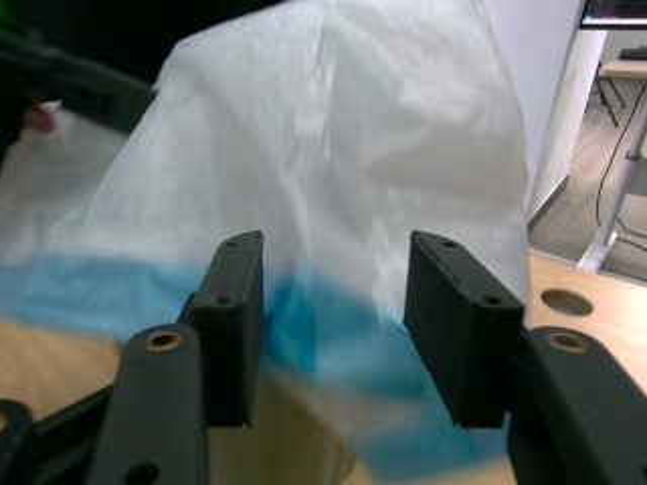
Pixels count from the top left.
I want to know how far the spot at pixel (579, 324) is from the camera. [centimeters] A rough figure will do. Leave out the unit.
45

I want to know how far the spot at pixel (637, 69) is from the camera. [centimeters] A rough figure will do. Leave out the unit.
128

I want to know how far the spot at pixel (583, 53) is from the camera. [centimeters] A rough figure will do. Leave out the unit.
172

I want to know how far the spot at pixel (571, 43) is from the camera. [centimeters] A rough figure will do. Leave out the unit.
154

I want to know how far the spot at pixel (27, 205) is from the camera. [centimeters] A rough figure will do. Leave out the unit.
20

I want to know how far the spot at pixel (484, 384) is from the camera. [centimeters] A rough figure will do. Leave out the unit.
7

